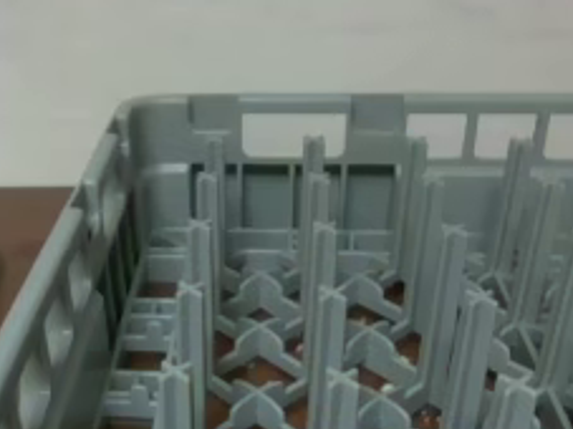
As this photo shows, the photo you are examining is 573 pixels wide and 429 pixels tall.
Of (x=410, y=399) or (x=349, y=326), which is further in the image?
(x=349, y=326)

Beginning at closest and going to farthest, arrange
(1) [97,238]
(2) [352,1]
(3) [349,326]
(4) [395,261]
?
(1) [97,238] → (3) [349,326] → (4) [395,261] → (2) [352,1]

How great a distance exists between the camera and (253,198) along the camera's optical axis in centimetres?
51.7

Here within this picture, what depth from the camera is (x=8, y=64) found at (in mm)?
571

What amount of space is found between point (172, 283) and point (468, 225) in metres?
0.177

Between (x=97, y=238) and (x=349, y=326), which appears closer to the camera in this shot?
(x=97, y=238)

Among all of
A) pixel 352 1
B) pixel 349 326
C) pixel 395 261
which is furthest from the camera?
pixel 352 1

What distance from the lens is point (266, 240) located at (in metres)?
0.515

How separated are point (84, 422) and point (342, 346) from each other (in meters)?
0.111

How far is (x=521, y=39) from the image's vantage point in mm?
587

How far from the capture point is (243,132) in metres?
0.498

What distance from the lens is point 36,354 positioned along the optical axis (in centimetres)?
27.0

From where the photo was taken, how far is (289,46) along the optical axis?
0.579m

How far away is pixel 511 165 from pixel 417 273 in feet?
0.335

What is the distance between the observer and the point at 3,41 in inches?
22.26

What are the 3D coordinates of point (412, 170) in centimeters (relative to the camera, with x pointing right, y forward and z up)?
(7.0, 49.2, 2.4)

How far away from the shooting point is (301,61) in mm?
584

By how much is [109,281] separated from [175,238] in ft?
0.367

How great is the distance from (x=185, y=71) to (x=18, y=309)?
0.338 m

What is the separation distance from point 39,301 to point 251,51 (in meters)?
0.338

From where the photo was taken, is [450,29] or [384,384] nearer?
[384,384]

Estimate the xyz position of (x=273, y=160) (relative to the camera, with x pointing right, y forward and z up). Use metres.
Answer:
(-0.009, 0.503, 0.032)

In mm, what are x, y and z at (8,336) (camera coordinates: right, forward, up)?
(-90, 255, -40)
